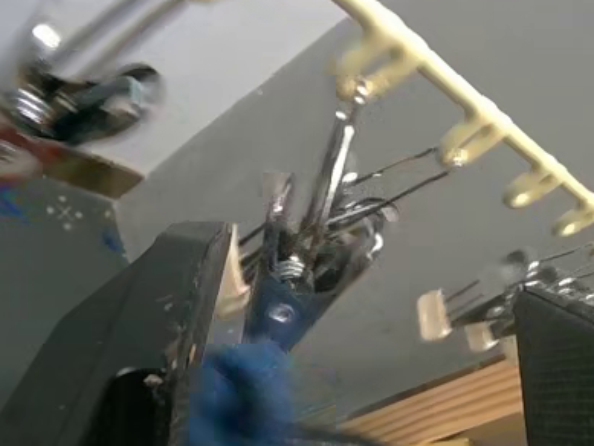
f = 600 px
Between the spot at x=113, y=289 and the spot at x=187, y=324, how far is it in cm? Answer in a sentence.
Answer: As the crow flies, the spot at x=187, y=324 to the spot at x=113, y=289 is 1.2 cm.
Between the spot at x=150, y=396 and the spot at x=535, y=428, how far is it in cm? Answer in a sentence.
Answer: As the crow flies, the spot at x=535, y=428 to the spot at x=150, y=396 is 6.0 cm.
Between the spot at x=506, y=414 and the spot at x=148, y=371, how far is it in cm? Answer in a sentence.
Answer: As the crow flies, the spot at x=148, y=371 to the spot at x=506, y=414 is 52.3 cm.
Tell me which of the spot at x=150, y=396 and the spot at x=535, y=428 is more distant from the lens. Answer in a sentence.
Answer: As for the spot at x=150, y=396 and the spot at x=535, y=428, the farther away is the spot at x=535, y=428.
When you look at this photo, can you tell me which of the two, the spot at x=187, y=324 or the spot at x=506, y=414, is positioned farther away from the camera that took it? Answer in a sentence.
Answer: Seen from the camera, of the spot at x=187, y=324 and the spot at x=506, y=414 the further one is the spot at x=506, y=414.
